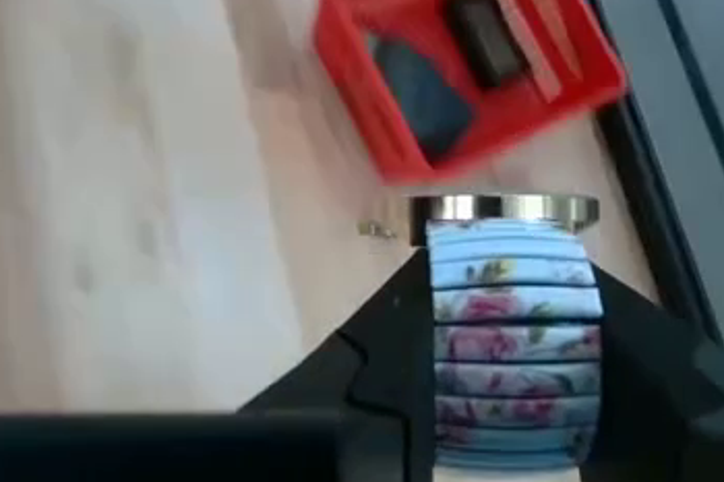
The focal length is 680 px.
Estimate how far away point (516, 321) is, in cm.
8.7
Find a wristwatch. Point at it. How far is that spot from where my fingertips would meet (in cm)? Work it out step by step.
Where the fingertips would meet: at (499, 277), depth ≈ 10.9 cm
Wristwatch: at (520, 313), depth ≈ 8.8 cm
Ahead = object depth - fingertip depth = 8.8 - 10.9 = -2.1 cm
Right of the fingertips ≈ 0.1 cm
Down from the fingertips ≈ 0.1 cm
Total distance = √(ahead² + right² + down²) = √((-2.1)² + 0.1² + 0.1²) = 2.1 cm
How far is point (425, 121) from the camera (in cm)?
33.7
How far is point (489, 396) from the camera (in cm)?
8.4
